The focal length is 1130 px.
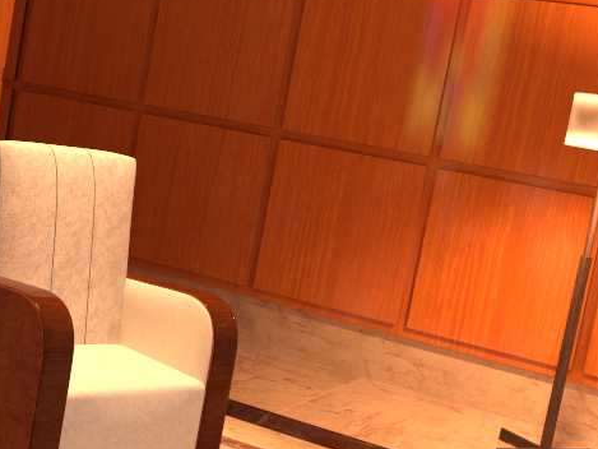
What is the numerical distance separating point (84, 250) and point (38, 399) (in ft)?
2.19

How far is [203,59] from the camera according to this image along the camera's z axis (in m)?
5.71

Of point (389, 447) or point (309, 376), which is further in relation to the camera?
point (309, 376)

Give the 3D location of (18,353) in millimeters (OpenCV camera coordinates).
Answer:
(-746, 345, 2954)

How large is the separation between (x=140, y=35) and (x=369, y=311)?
1.87 metres

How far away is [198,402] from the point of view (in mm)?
3357

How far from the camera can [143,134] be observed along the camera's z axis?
586 centimetres

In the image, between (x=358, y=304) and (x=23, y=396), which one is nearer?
(x=23, y=396)

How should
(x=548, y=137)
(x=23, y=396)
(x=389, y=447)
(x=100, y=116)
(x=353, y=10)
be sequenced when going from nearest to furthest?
(x=23, y=396)
(x=389, y=447)
(x=548, y=137)
(x=353, y=10)
(x=100, y=116)

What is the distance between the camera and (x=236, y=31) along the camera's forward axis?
5.64 m

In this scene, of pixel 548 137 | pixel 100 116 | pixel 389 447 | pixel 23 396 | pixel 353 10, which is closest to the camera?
pixel 23 396

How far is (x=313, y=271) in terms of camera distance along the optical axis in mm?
5511

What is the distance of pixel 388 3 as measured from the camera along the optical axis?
534 cm

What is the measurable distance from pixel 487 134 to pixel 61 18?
94.4 inches

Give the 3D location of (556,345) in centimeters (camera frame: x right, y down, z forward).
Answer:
(112, 53, 509)

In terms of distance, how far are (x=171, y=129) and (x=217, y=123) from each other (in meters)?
0.26

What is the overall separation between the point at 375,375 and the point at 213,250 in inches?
40.2

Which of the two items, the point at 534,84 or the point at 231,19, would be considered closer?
the point at 534,84

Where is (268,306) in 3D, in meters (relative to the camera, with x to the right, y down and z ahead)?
(-0.16, 0.41, 5.66)

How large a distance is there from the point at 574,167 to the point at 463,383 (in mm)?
1098

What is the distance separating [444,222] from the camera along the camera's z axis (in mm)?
5260

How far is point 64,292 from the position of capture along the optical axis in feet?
11.2

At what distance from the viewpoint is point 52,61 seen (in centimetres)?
606
